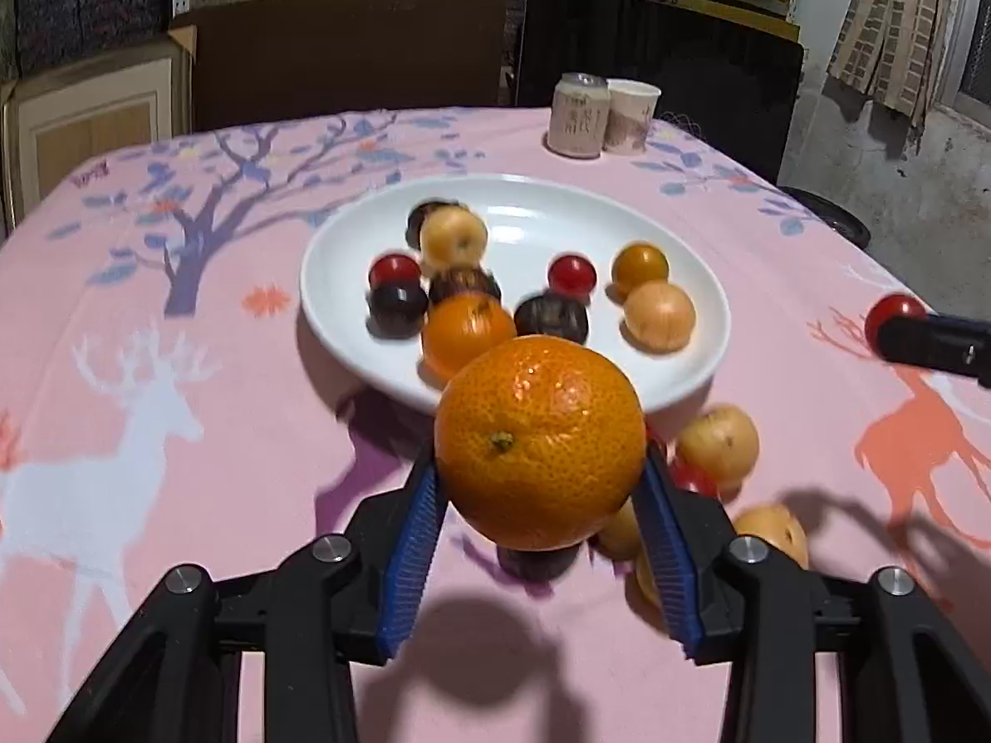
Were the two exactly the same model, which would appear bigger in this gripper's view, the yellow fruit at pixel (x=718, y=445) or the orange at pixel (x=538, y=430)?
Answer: The orange
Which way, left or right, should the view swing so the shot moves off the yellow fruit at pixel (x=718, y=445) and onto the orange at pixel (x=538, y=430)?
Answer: Left
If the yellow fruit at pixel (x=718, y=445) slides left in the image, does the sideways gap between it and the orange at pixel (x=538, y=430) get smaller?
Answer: Yes
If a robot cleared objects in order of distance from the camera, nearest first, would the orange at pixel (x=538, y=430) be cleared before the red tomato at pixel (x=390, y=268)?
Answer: Yes
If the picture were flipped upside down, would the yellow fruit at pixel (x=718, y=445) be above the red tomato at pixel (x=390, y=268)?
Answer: Yes
